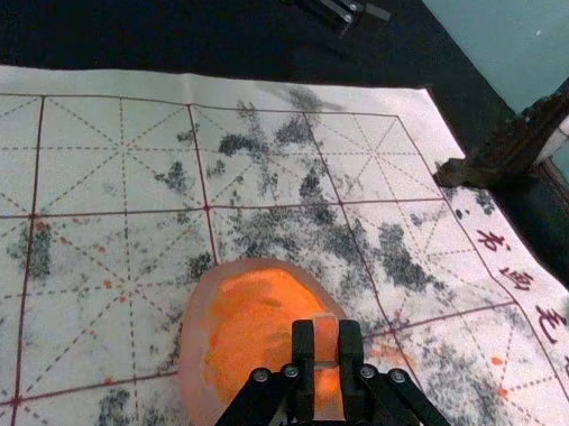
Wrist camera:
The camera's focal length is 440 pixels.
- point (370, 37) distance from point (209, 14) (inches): 7.2
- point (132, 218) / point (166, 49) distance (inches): 7.0
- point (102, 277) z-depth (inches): 9.6
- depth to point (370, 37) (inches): 19.3
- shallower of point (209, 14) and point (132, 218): point (132, 218)
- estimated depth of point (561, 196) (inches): 12.2
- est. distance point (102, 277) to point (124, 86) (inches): 6.3
